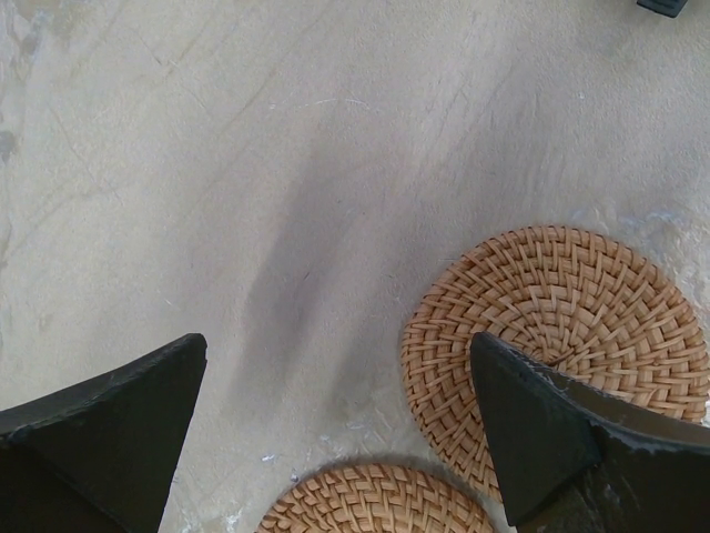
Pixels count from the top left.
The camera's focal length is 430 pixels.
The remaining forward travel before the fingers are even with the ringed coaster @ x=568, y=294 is 1.2 centimetres.
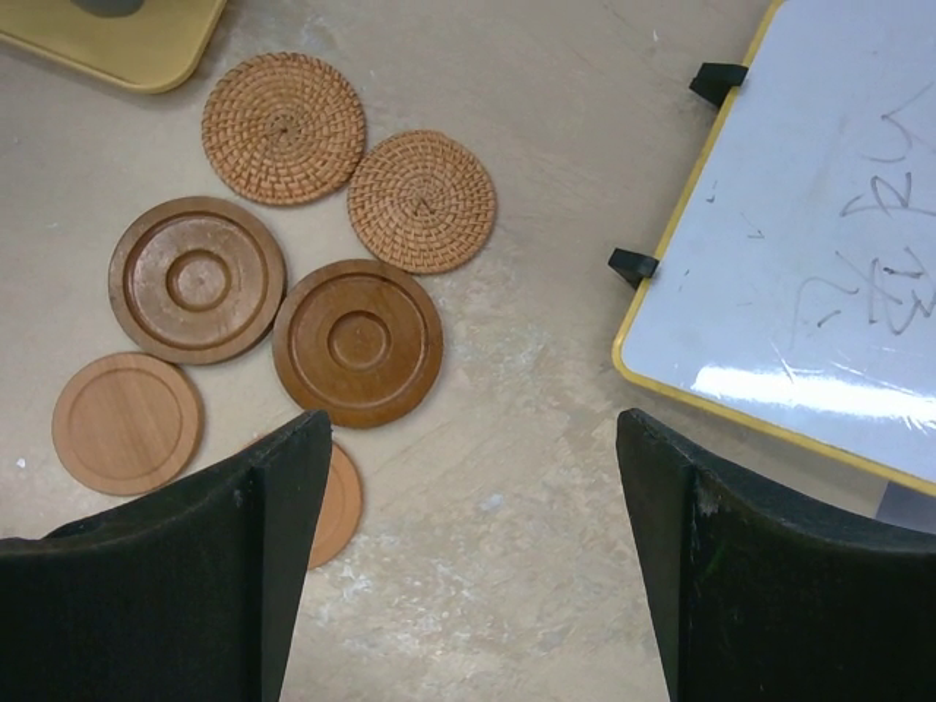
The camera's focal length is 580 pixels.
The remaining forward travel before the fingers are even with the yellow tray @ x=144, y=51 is 31.9 centimetres.
